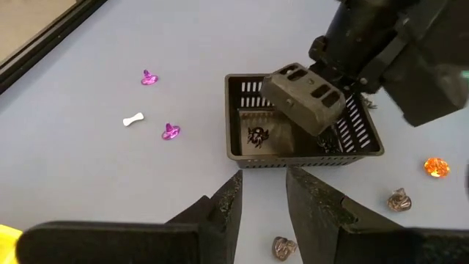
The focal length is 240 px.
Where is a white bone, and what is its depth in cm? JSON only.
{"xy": [127, 121], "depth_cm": 30.0}
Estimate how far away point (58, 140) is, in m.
0.285
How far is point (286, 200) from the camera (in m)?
0.257
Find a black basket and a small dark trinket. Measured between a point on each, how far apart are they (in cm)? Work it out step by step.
Black basket: pixel (289, 144), depth ~ 29.1 cm
Small dark trinket: pixel (258, 136), depth ~ 29.6 cm
Difference across the image ~ 3.9 cm
Depth difference = 29.6 - 29.1 = 0.5 cm
Total distance = sqrt(difference across the image**2 + depth difference**2) = sqrt(3.9**2 + 0.5**2) = 3.9 cm
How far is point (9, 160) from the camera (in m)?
0.269
